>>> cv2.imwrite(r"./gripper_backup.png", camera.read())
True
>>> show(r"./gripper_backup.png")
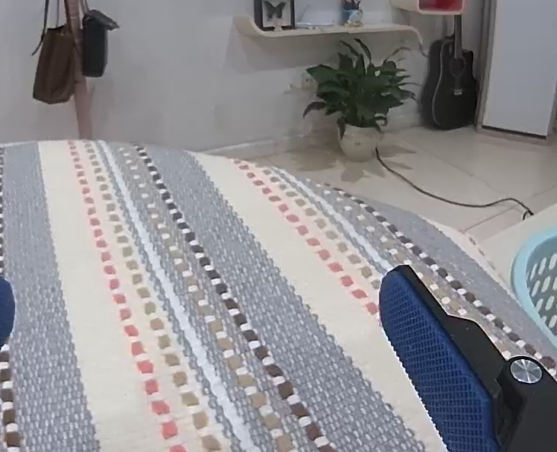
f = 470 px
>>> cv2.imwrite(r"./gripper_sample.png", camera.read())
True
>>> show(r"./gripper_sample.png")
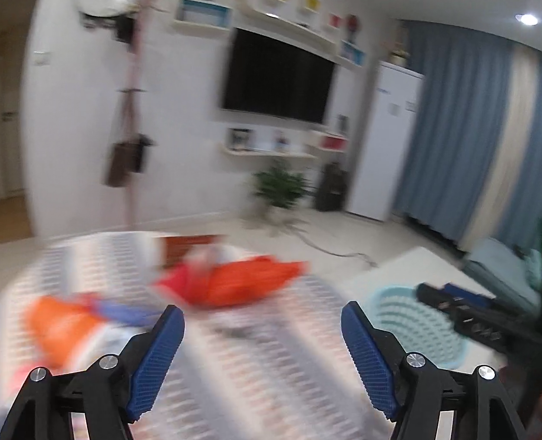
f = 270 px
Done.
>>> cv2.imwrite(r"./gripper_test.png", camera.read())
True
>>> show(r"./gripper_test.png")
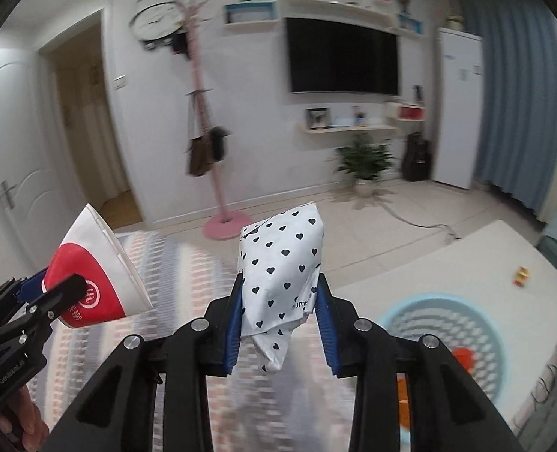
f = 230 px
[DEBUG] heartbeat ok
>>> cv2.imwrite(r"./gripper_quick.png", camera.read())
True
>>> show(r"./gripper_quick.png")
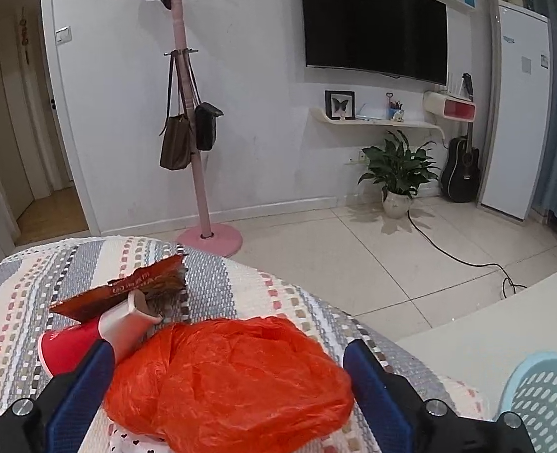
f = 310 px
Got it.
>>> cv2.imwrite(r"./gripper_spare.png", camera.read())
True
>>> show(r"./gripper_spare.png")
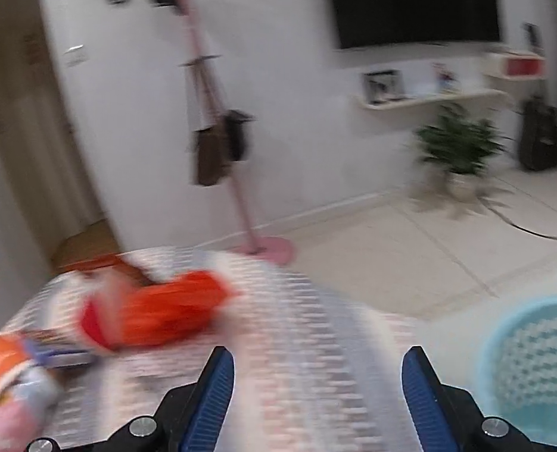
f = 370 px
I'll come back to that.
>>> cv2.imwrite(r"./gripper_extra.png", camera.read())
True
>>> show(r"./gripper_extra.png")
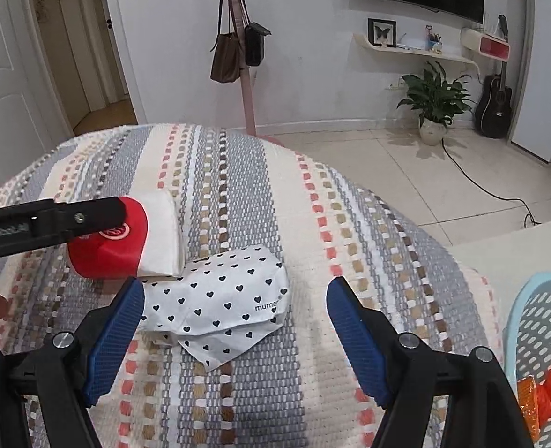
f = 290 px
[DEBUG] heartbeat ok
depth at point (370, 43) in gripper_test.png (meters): 1.373
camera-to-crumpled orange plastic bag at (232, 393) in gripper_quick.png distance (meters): 0.090
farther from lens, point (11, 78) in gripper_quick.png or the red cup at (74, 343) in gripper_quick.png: point (11, 78) in gripper_quick.png
